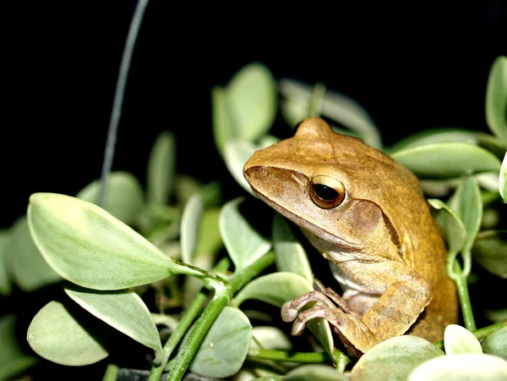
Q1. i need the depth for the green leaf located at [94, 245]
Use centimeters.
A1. 12.0 cm

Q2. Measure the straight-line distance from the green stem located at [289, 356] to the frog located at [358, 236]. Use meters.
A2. 0.028 m

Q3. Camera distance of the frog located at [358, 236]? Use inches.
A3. 5.8 in

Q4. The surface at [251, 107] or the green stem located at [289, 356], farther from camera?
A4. The surface at [251, 107]

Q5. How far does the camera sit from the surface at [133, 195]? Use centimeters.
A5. 17.1 cm

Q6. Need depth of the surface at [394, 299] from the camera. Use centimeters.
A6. 14.0 cm

